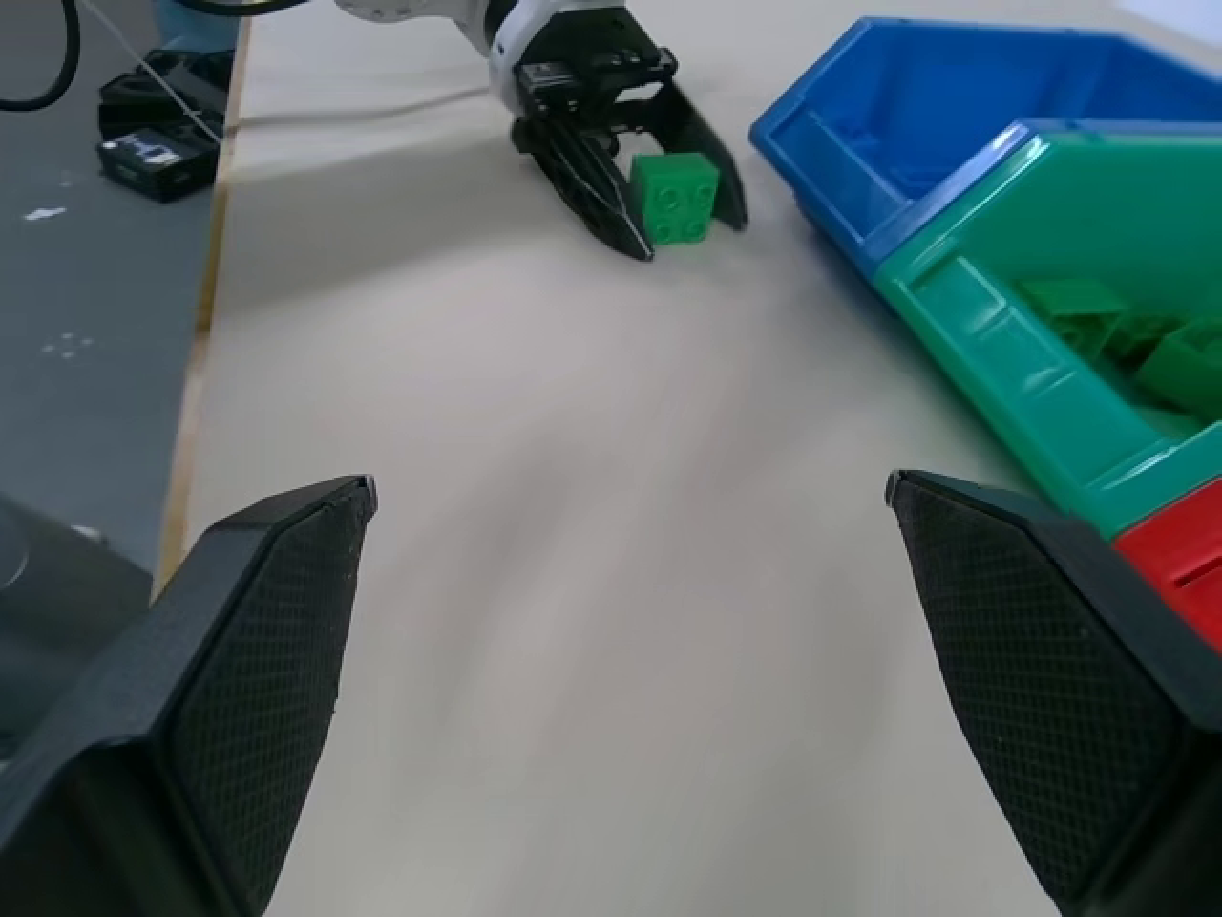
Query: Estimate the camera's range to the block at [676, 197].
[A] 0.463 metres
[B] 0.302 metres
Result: [B] 0.302 metres
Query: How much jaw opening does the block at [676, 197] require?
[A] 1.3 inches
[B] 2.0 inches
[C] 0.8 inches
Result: [A] 1.3 inches
